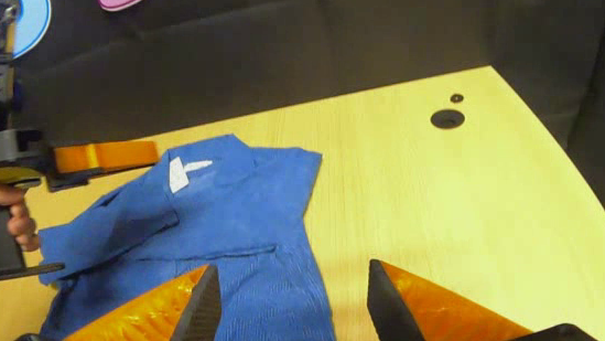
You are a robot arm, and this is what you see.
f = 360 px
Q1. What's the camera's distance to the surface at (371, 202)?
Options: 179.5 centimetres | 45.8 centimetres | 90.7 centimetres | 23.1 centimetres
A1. 45.8 centimetres

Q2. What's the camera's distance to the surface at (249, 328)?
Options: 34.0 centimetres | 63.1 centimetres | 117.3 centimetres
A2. 34.0 centimetres

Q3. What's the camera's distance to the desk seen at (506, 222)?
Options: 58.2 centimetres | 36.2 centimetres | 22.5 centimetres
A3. 36.2 centimetres

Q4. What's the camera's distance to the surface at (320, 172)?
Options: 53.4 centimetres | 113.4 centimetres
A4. 53.4 centimetres

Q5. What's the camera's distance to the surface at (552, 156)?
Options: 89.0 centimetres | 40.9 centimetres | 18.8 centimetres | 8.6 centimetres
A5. 40.9 centimetres

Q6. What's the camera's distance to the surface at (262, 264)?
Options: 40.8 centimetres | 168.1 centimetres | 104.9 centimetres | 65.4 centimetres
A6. 40.8 centimetres

